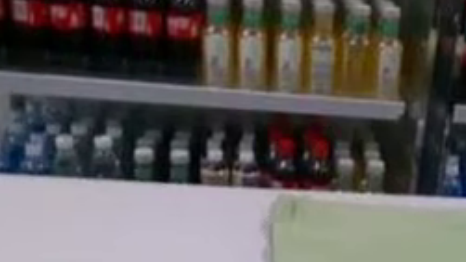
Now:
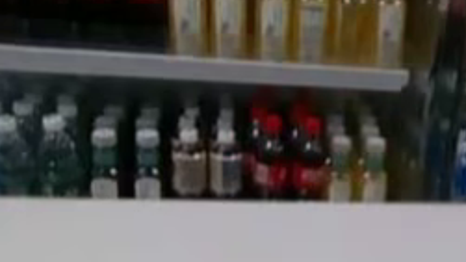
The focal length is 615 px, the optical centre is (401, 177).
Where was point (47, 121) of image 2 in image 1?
[97, 141]
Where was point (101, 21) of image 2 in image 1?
[146, 57]
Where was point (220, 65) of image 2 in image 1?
[242, 95]
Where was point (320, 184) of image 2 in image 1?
hidden
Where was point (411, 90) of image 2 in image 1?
[406, 119]
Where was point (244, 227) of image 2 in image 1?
[243, 199]
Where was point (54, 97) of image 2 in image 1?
[104, 121]
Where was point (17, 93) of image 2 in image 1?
[74, 117]
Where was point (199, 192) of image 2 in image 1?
hidden
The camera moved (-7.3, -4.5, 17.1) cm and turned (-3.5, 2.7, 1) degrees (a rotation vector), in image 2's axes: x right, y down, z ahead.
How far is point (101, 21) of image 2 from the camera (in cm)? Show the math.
Match in image 1: (146, 57)
Lens distortion: small
With the camera's turn undone = (146, 57) rotated by (3.5, -2.7, -1) degrees = (105, 19)
Disparity in x = 105 − 101 = 4 px, too small to triangulate
Estimated depth ≈ 103.3 cm
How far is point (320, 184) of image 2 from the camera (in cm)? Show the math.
Match in image 1: hidden, so can't triangulate
Estimated depth ≈ 122.5 cm
